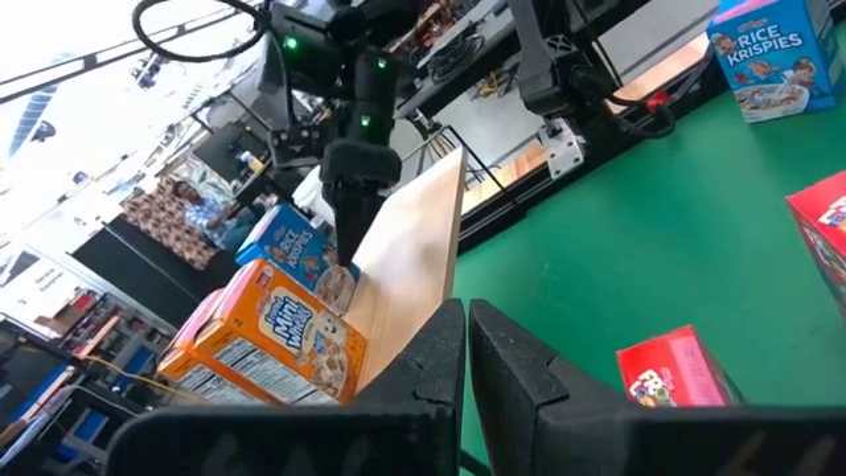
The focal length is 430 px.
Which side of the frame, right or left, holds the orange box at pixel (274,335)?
left
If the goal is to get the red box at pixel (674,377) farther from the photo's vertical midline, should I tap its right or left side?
left
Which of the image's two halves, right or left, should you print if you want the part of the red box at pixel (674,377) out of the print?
left
